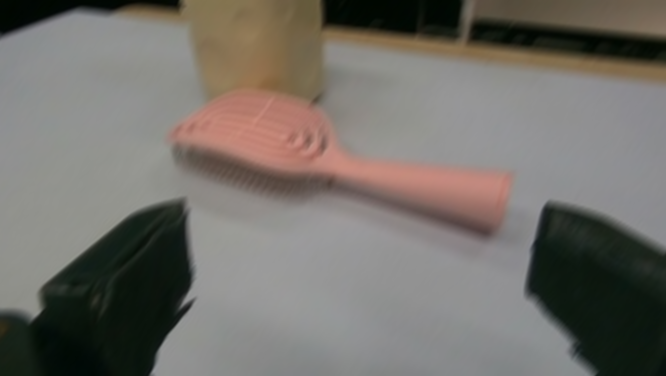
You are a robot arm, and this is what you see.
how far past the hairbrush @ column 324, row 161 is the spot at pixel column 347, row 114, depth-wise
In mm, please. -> approximately 92 mm
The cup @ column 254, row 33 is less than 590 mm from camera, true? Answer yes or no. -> yes
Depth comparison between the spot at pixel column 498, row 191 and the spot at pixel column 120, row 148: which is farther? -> the spot at pixel column 120, row 148
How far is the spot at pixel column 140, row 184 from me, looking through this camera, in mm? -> approximately 278 mm
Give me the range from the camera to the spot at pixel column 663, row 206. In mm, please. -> approximately 245 mm
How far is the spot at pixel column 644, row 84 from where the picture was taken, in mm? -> approximately 361 mm
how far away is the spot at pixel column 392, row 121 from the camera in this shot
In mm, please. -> approximately 330 mm
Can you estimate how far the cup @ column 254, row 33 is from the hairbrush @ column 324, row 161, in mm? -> approximately 101 mm
